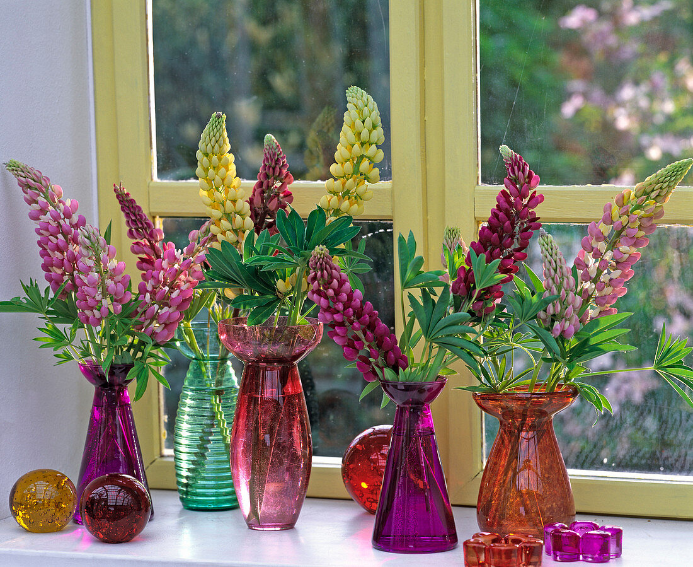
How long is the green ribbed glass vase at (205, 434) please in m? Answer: 0.22 m
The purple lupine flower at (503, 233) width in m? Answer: 0.05 m
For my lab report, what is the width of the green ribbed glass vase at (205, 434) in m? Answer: 0.07 m
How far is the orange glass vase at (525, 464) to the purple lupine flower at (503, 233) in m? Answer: 0.25 m
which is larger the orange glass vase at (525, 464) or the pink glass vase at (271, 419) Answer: the pink glass vase
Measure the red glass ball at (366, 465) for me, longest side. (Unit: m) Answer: 0.09 m
